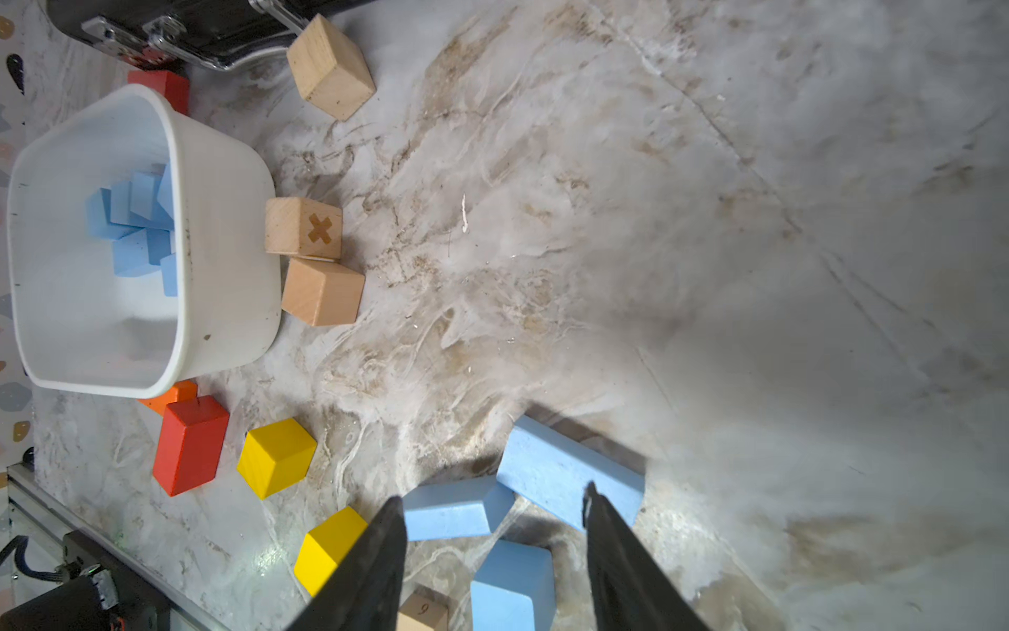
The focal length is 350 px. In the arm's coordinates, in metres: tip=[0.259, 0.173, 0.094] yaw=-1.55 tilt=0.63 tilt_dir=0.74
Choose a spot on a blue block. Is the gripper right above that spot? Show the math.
Blue block: at (548, 467)
Going straight down, the gripper lands at: (569, 430)
Error right in the image ≈ -0.007 m
Error up in the image ≈ -0.014 m
Image right, in the arm's axes = (cos(yaw), sin(yaw)) = (cos(-1.55), sin(-1.55)) = (0.021, -1.000)
Image up, in the arm's axes = (-sin(yaw), cos(yaw)) = (1.000, 0.021)
Move = error right × image right + error up × image up = -0.007 × (0.021, -1.000) + (-0.014) × (1.000, 0.021) = (-0.014, 0.007) m
Goal = tip + move = (0.259, 0.173) + (-0.014, 0.007) = (0.245, 0.180) m
Distance to move = √((-0.014)² + 0.007²) = 0.016 m
Lined up (within 0.02 m)? 0.016 < 0.02, so yes
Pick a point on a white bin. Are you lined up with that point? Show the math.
White bin: at (106, 338)
Going straight down, the gripper lands at: (569, 430)
Error right in the image ≈ -0.416 m
Error up in the image ≈ 0.024 m
Image right, in the arm's axes = (cos(yaw), sin(yaw)) = (cos(-1.55), sin(-1.55)) = (0.021, -1.000)
Image up, in the arm's axes = (-sin(yaw), cos(yaw)) = (1.000, 0.021)
Move = error right × image right + error up × image up = -0.416 × (0.021, -1.000) + 0.024 × (1.000, 0.021) = (0.015, 0.417) m
Goal = tip + move = (0.259, 0.173) + (0.015, 0.417) = (0.274, 0.590) m
Distance to move = √(0.015² + 0.417²) = 0.417 m
Lined up (within 0.02 m)? 0.417 ≥ 0.02, so no
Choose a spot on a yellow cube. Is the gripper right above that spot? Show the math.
Yellow cube: at (278, 450)
Going straight down, the gripper lands at: (569, 430)
Error right in the image ≈ -0.175 m
Error up in the image ≈ -0.030 m
Image right, in the arm's axes = (cos(yaw), sin(yaw)) = (cos(-1.55), sin(-1.55)) = (0.021, -1.000)
Image up, in the arm's axes = (-sin(yaw), cos(yaw)) = (1.000, 0.021)
Move = error right × image right + error up × image up = -0.175 × (0.021, -1.000) + (-0.030) × (1.000, 0.021) = (-0.034, 0.174) m
Goal = tip + move = (0.259, 0.173) + (-0.034, 0.174) = (0.225, 0.347) m
Distance to move = √((-0.034)² + 0.174²) = 0.177 m
Lined up (within 0.02 m)? 0.177 ≥ 0.02, so no
